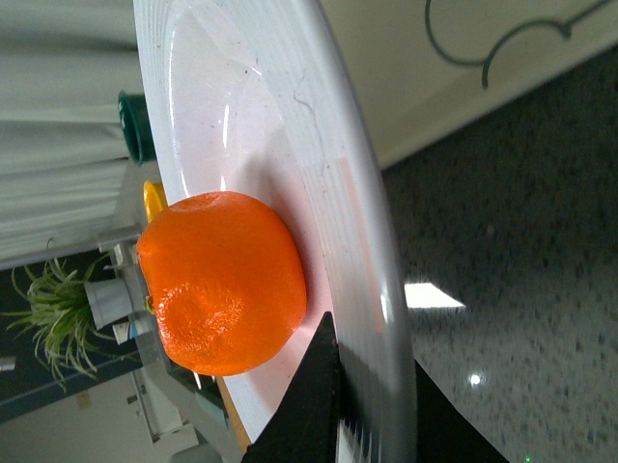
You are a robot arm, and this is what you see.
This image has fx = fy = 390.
**Let me know the depth of the plate at 319,193. A rough figure will do.**
71 mm

**Could you estimate how far the orange at 223,284 is from the camera? A rough figure will do.**
132 mm

**The surface at 245,271 — depth? A rough figure will do.**
136 mm

**Which is closer: the surface at 190,207, the surface at 295,377?**
the surface at 295,377

**If you stretched a string from the surface at 83,133 straight to the plate at 319,193, how long would it be? A rough figure will do.**
713 mm

**Depth of the surface at 577,148 from the viewer? A rough figure will do.**
126 mm

**How far is it from the surface at 138,130 over to the orange at 223,284? A rough figure will do.**
309 mm

